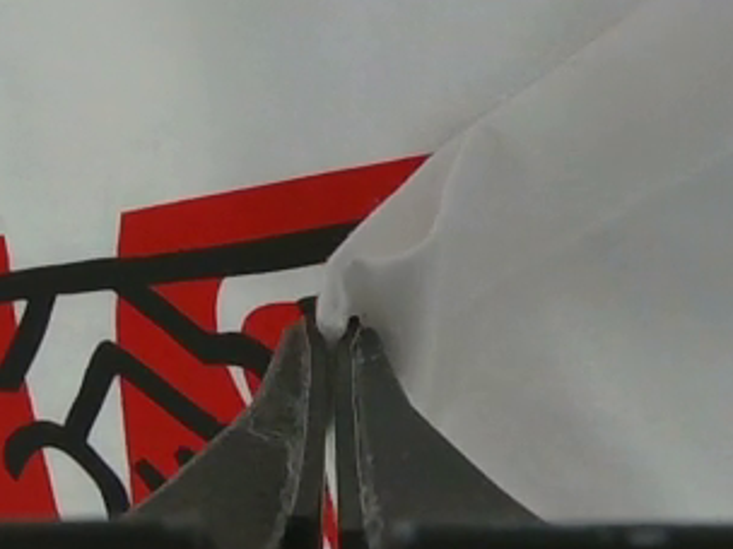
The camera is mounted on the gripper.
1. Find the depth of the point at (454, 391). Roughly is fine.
~18 centimetres
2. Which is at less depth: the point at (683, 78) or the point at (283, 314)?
The point at (683, 78)
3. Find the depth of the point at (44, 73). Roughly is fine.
~20 centimetres
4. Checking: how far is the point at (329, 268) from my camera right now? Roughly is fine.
~18 centimetres
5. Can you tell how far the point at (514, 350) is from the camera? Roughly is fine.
~17 centimetres
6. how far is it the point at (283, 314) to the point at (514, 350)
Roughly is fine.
~5 centimetres
